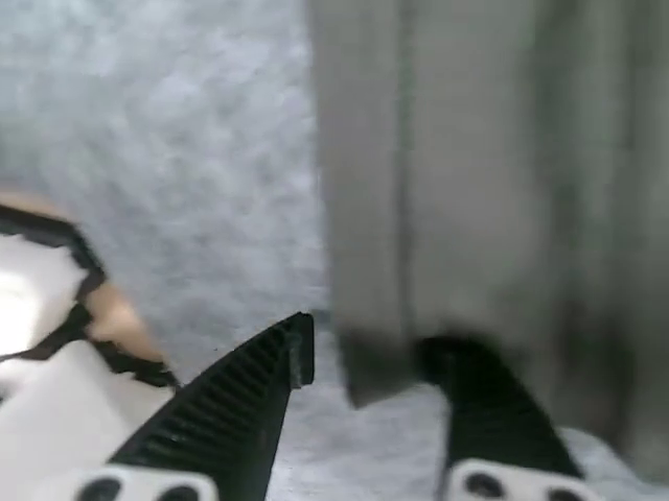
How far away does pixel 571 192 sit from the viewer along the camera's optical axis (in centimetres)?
8.7

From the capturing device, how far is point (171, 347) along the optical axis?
14.1 centimetres

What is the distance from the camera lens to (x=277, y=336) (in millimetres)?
114

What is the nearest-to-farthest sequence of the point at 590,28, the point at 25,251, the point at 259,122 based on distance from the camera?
the point at 590,28 → the point at 259,122 → the point at 25,251

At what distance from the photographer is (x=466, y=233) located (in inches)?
3.76

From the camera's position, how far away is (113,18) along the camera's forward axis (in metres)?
0.094

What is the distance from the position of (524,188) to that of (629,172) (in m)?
0.017

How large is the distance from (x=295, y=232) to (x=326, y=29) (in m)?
0.043

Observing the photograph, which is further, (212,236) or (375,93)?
(212,236)

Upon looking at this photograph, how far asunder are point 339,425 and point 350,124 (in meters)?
0.088

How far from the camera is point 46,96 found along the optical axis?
10.9cm

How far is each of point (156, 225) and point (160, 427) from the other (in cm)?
5.2

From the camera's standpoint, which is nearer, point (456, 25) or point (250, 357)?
point (456, 25)

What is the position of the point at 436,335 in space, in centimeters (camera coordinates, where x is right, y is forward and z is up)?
(2.1, 10.7, -1.9)

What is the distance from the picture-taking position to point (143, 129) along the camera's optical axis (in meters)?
0.105

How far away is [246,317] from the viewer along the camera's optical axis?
125 millimetres

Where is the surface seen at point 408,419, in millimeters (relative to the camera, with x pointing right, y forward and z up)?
(17, 127, -45)

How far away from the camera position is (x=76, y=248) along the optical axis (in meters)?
0.133

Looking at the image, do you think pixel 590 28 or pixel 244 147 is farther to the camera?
pixel 244 147

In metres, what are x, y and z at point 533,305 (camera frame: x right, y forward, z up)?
(0.039, 0.098, -0.011)

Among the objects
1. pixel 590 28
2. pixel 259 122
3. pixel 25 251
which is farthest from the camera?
pixel 25 251

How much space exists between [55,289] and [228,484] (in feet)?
0.272
